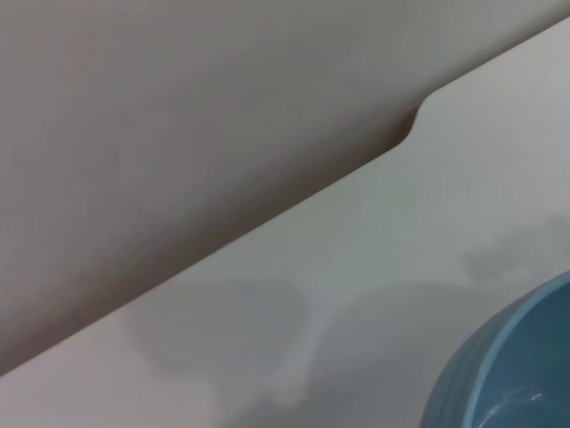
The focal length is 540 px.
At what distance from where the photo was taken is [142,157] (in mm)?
283

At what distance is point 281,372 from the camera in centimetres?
30.7

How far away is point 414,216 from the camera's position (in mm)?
366

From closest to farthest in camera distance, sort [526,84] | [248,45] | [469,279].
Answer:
[248,45] → [469,279] → [526,84]

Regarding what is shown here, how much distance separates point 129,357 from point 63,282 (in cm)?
6.0

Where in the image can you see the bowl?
(508,366)

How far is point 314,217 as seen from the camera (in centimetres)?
36.3

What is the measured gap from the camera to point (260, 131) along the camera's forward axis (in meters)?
0.332

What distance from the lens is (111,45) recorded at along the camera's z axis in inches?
8.77

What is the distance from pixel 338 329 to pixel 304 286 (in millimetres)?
34

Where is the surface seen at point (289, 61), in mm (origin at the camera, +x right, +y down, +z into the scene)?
(6, -85, 300)

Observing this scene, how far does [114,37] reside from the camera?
0.724ft

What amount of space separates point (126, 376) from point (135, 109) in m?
0.148

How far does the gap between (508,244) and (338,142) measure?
136 millimetres

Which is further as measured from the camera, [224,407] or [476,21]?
[476,21]

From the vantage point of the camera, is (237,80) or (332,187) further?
(332,187)

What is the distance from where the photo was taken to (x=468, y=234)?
0.360 metres

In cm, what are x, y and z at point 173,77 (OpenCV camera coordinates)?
(-5.0, -6.5, 25.5)
